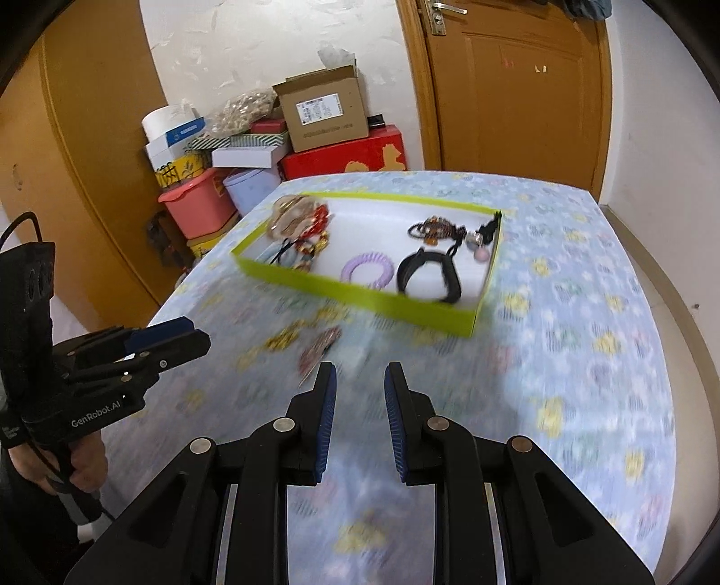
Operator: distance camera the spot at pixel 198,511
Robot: 41mm
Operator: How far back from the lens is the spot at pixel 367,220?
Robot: 345mm
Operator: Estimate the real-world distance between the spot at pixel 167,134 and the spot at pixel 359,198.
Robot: 791mm
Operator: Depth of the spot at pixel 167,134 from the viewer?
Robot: 612mm
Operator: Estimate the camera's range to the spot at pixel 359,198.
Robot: 341mm
